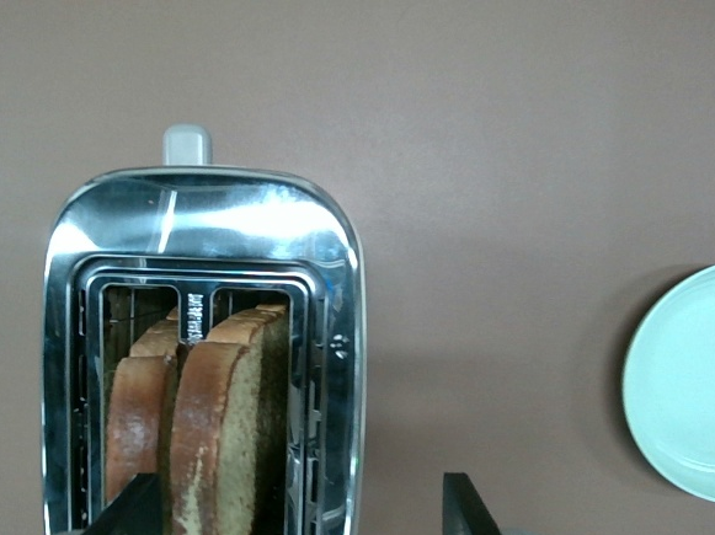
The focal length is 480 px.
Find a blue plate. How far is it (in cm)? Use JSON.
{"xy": [672, 380], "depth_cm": 38.8}
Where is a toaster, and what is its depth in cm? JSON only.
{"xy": [191, 239], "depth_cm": 21.3}
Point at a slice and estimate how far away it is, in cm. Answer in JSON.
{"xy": [145, 380], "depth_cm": 19.7}
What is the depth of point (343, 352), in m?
0.22
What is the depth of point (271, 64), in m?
0.38
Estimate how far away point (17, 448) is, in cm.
41.7
